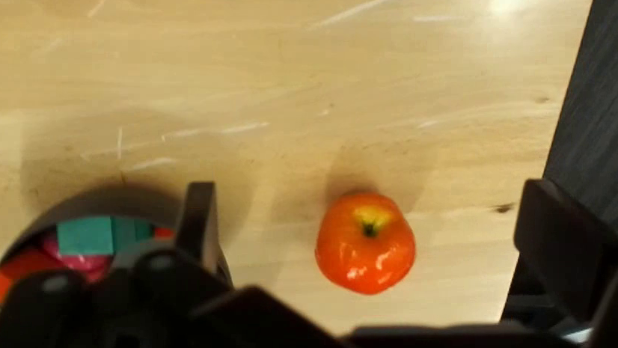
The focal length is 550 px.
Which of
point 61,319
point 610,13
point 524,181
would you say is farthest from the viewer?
point 610,13

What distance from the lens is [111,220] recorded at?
0.368m

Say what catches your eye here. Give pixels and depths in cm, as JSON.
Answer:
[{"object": "apple", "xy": [365, 245], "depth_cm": 41.6}]

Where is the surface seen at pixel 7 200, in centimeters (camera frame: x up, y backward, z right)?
(-2.0, -40.8, -22.9)

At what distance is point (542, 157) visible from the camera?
0.438m

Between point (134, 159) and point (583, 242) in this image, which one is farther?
point (134, 159)

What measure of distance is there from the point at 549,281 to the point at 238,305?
0.095m

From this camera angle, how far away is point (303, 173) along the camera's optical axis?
421 mm

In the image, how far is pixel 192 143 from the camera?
396 millimetres

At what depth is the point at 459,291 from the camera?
0.512 meters

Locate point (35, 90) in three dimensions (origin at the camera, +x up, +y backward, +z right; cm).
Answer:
(5.6, -36.0, -18.3)

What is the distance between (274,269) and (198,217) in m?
0.353

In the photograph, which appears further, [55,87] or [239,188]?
[239,188]

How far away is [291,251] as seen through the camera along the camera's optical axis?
46.7 cm

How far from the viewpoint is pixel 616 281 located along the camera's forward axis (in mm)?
101

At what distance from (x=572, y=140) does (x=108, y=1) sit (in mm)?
1468

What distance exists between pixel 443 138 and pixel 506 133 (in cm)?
4.8

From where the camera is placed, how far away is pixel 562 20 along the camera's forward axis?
37.5 cm
